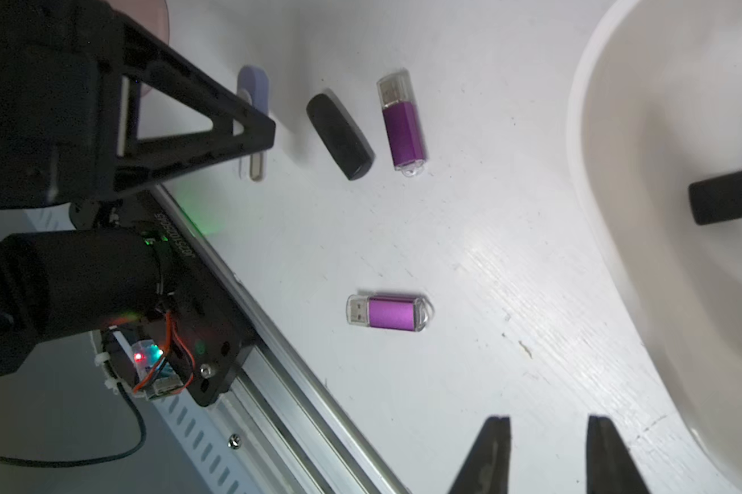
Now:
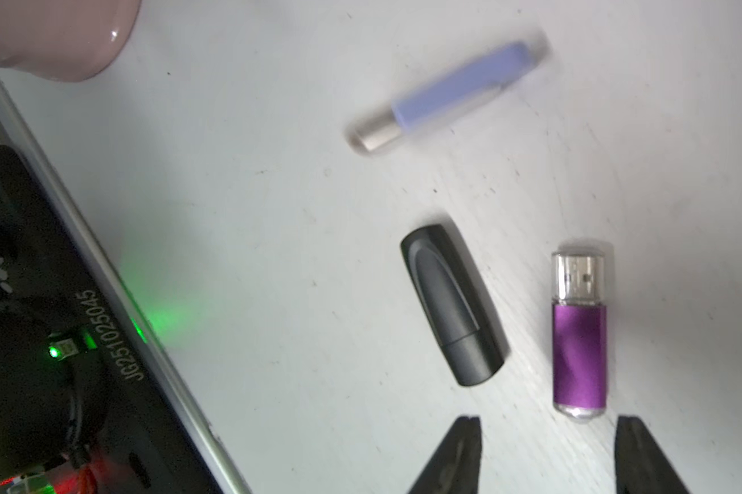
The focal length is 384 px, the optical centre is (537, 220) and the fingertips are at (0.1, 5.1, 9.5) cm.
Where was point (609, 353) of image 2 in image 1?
[418, 131]
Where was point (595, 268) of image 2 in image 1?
[397, 82]
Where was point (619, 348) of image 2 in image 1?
[422, 125]
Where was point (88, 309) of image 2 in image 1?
[161, 222]
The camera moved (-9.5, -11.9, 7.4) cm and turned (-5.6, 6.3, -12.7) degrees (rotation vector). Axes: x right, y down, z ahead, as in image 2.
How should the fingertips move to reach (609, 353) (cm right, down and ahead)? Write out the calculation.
Match in image 1: (418, 131)
Lens distortion: small
Without the rotation = (418, 131) rotated by (5.6, -6.3, 12.7) degrees = (394, 55)
Shift in y = 55 - 353 = -298 px
Pixels from centre = 55 - 220 = -165 px
Depth = (focal length × move down - pixels from centre × move ahead) / shift = (384 × (-11.9) - (-165) × 7.4) / (-298) = (-4569.6 - (-1221)) / (-298) = -3348.6 / (-298) = 11.2 cm
Right of the camera ≈ 2.1 cm
Down from the camera ≈ 3.6 cm
Offset = (right, down, depth) - fingertips = (2.1, 3.6, 11.2) - (0.1, 5.1, 9.5) = (2.0, -1.5, 1.7) cm
If I closed now, would that point be between the fingertips? no
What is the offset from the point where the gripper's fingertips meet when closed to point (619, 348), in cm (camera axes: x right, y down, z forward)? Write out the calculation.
Match in image 1: (422, 125)
Lens distortion: small
Without the rotation = (422, 125) rotated by (5.6, -6.3, 12.7) degrees = (400, 50)
Shift in y = 50 - 348 = -298 px
Pixels from centre = 50 - 220 = -170 px
Depth = (focal length × move down - pixels from centre × move ahead) / shift = (384 × (-11.9) - (-170) × 7.4) / (-298) = (-4569.6 - (-1258)) / (-298) = -3311.6 / (-298) = 11.1 cm
Right of the camera ≈ 2.4 cm
Down from the camera ≈ 3.5 cm
Offset = (right, down, depth) - fingertips = (2.4, 3.5, 11.1) - (0.1, 5.1, 9.5) = (2.3, -1.6, 1.6) cm
If I closed now, would that point be between the fingertips? no
